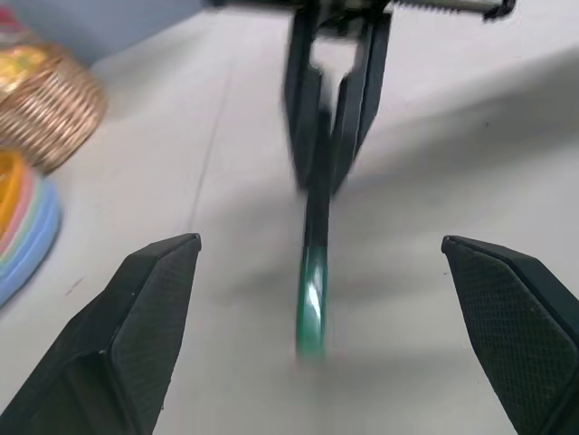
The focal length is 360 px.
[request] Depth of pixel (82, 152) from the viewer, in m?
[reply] about 0.49 m
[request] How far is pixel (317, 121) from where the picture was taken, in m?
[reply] about 0.13 m
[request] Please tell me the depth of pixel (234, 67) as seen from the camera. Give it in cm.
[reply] about 43 cm
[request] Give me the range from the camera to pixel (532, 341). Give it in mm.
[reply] about 66 mm
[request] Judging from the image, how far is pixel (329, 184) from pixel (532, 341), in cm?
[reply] about 8 cm
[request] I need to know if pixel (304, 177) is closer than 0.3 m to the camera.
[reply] yes
